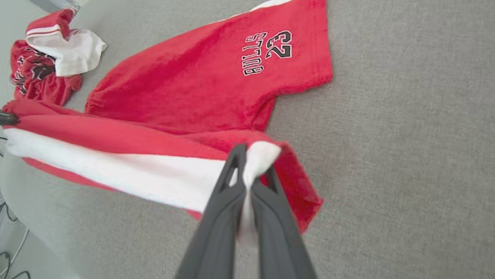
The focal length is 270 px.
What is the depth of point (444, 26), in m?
0.223
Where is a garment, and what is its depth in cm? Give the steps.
Location: (73, 45)
Edges: (44, 17), (90, 70)
Size in pixels = sqrt((90 - 44)^2 + (70 - 17)^2) = 70 px
Actual size: about 11.0 cm
Distance from the camera = focal length * actual size / size in pixels = 270 * 11.0 / 70 = 42.4 cm
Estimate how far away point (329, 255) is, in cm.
19.8
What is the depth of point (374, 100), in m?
0.225
